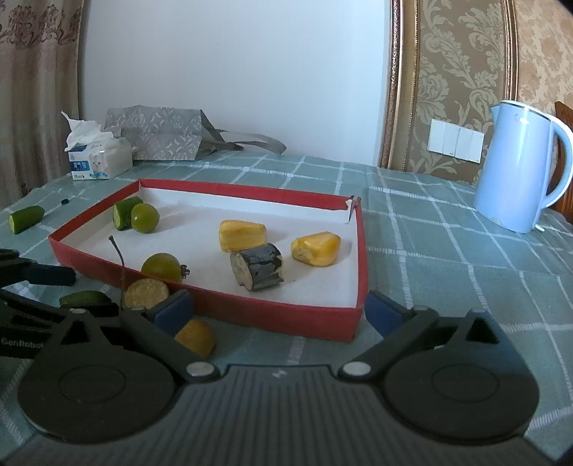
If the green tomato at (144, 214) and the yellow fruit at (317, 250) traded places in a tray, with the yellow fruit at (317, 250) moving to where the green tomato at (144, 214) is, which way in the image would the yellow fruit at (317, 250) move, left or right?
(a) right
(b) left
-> (b)
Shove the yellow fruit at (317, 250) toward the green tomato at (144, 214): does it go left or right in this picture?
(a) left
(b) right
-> (a)
